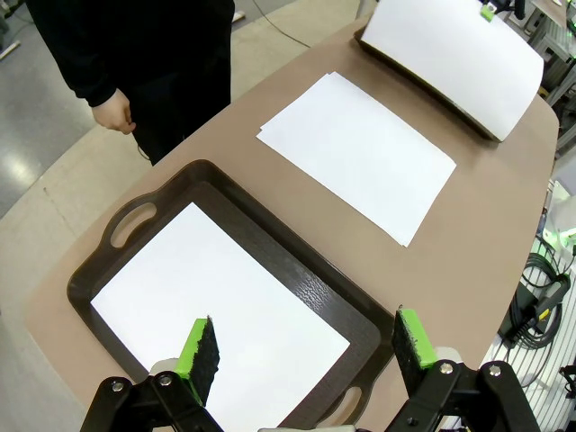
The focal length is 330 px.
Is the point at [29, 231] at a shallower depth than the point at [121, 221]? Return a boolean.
false
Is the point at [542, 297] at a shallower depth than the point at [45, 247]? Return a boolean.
true
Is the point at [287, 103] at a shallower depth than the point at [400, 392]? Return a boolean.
false
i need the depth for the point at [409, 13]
44.0 cm
